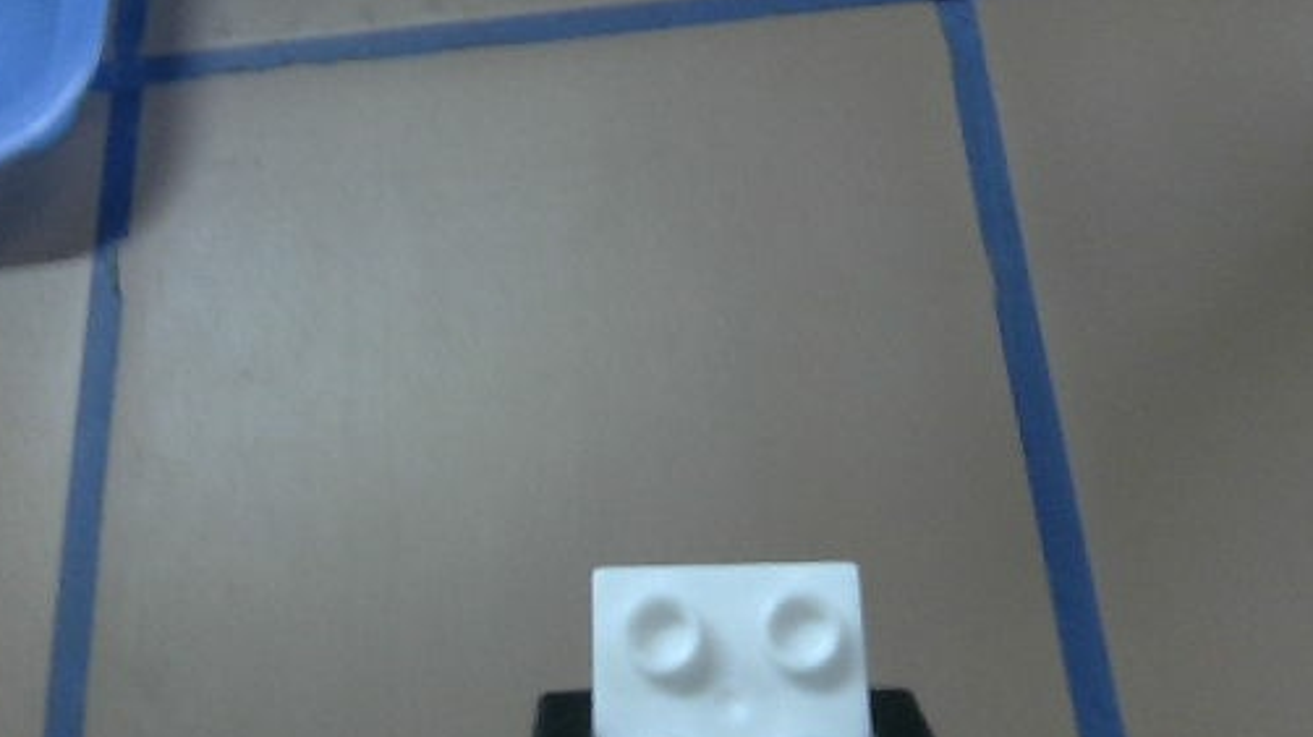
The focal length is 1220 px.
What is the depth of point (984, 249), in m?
0.31
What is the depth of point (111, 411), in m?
0.33
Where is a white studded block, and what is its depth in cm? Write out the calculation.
Position in the image: (731, 670)
Endpoints: (595, 712), (867, 706)
Size in pixels = sqrt((867 - 595)^2 + (712 - 706)^2) = 272 px
True size: about 3.1 cm
Depth = focal length * true size / size in pixels = 1220 * 3.1 / 272 = 13.9 cm
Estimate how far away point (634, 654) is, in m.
0.14
